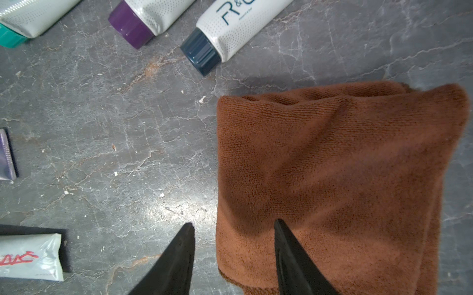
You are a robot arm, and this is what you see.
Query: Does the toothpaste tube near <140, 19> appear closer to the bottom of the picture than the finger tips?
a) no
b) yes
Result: a
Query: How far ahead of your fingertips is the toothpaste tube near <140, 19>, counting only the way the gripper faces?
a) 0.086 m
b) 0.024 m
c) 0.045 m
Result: a
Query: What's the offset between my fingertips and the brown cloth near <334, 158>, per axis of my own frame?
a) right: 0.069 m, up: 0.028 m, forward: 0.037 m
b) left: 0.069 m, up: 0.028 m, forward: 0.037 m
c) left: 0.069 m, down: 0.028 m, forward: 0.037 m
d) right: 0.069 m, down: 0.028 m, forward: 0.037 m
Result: a
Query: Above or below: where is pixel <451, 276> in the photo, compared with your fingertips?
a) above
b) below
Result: b
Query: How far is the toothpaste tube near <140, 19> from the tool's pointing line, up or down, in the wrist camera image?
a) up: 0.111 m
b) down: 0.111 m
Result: a
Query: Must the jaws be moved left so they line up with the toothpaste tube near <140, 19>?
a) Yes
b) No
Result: a
